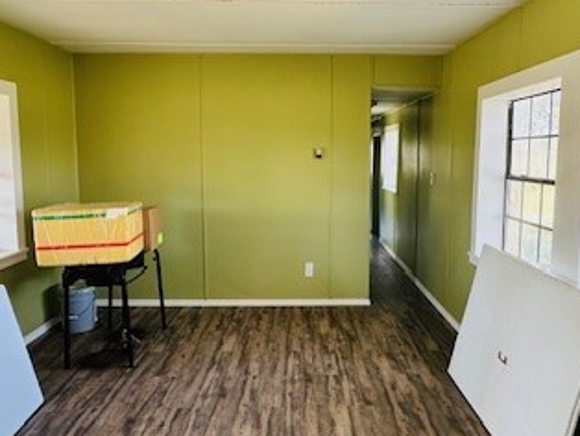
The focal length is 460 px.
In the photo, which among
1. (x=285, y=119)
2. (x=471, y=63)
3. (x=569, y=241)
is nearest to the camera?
(x=569, y=241)

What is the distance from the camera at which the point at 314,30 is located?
11.1ft

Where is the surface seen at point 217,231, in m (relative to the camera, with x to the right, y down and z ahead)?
(-0.69, 0.13, 4.49)

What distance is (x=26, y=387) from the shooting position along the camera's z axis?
2789 millimetres

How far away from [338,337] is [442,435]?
4.62 feet

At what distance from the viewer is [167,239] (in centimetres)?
452

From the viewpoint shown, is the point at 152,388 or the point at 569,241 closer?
the point at 569,241

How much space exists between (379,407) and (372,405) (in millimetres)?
47

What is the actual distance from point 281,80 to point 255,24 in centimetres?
103

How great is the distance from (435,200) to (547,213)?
1.80 metres

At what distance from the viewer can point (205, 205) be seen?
14.6 feet

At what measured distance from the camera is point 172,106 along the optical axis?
14.2 feet

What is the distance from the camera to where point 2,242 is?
362 cm

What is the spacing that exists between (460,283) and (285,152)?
6.48 feet

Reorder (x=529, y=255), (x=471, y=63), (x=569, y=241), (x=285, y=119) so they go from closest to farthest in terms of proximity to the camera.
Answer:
(x=569, y=241) → (x=529, y=255) → (x=471, y=63) → (x=285, y=119)

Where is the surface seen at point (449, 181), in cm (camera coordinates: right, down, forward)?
(146, -33, 406)

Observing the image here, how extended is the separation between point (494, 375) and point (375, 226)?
5616 millimetres

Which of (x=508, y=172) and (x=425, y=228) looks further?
(x=425, y=228)

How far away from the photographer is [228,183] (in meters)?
4.43

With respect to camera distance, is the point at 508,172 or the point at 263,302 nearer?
the point at 508,172

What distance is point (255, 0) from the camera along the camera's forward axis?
2736 mm

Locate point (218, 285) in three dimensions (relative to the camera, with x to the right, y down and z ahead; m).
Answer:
(-0.68, 0.66, 4.57)

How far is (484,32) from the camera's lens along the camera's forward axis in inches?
129
